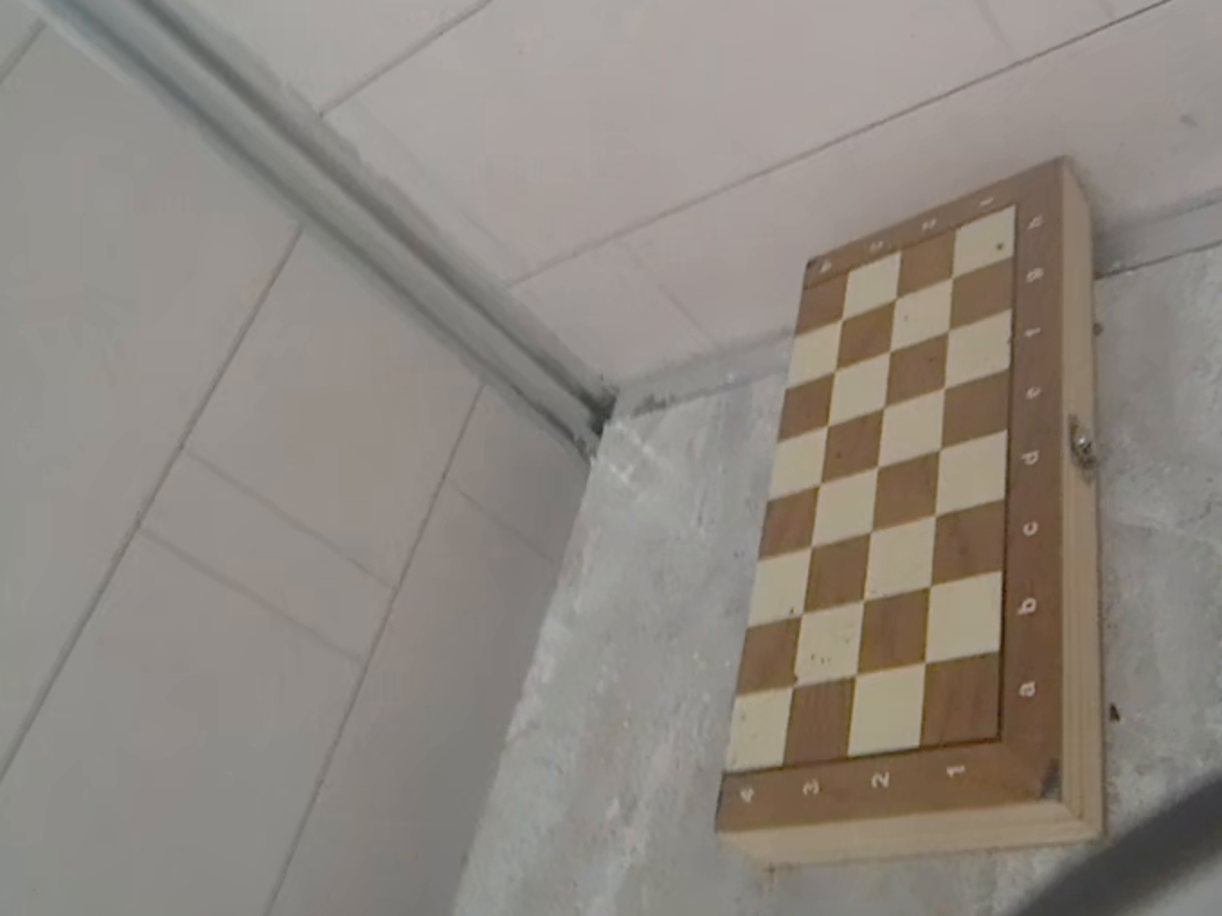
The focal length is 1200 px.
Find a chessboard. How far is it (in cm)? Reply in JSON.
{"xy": [911, 722], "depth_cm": 36.7}
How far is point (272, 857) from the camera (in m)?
0.509
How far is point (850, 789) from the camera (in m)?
0.370
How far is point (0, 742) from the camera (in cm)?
44.4
